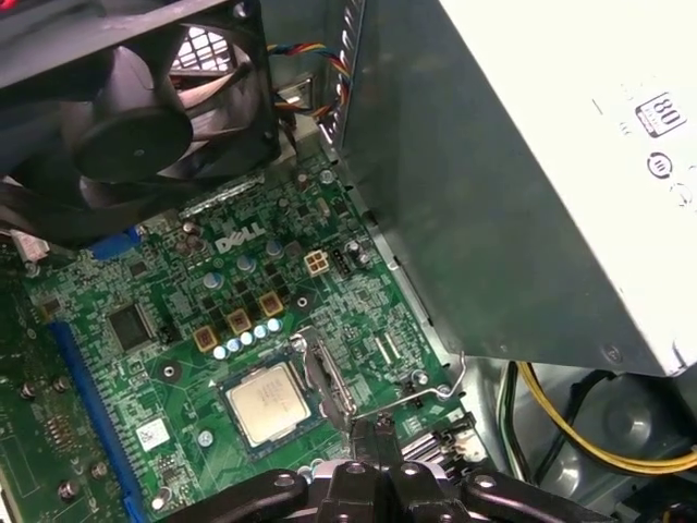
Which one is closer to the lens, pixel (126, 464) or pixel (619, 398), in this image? pixel (126, 464)
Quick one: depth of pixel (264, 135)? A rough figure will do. 17 centimeters
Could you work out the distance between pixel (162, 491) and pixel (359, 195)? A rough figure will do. 18 centimeters
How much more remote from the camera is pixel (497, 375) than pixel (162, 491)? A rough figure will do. 3 centimeters
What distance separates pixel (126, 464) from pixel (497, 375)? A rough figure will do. 20 centimeters
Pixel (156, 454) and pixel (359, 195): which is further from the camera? pixel (359, 195)
